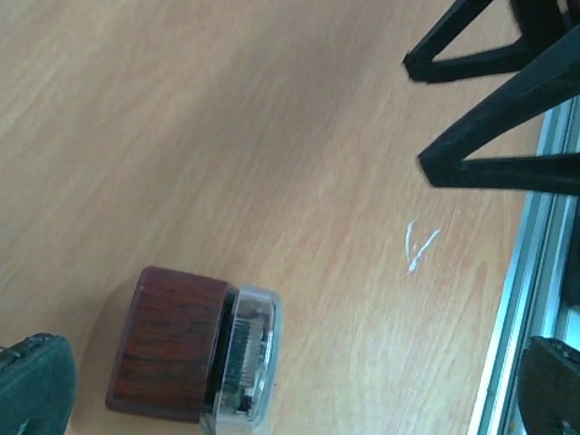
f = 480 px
The estimated depth of the spot at (379,352) from the camera is 33.9 centimetres.
The camera sees the spot at (136,424) at a depth of 29.4 centimetres.
Seen from the camera, the spot at (299,179) lies at a depth of 37.4 centimetres.
The real-world distance between the spot at (379,352) and the spot at (481,72) is approximately 19.7 centimetres.
As for the spot at (148,158) and the spot at (481,72), the farther away is the spot at (148,158).
The spot at (148,158) and the spot at (295,81) are 14.2 centimetres apart.
